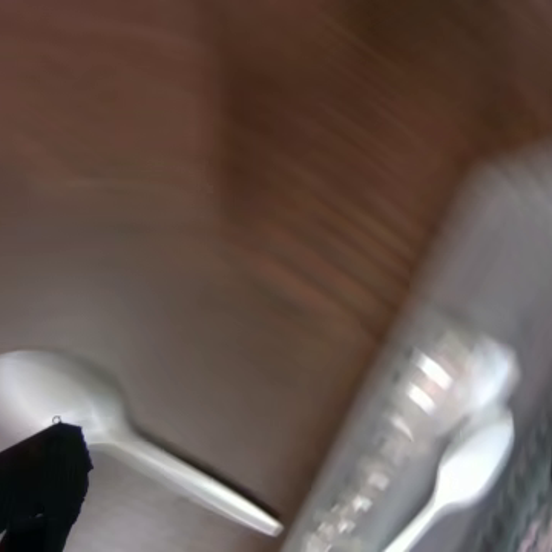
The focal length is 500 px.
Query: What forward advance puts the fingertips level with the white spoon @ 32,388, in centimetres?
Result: 11.7 cm
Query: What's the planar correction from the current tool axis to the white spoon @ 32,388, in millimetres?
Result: left by 133 mm / down by 79 mm
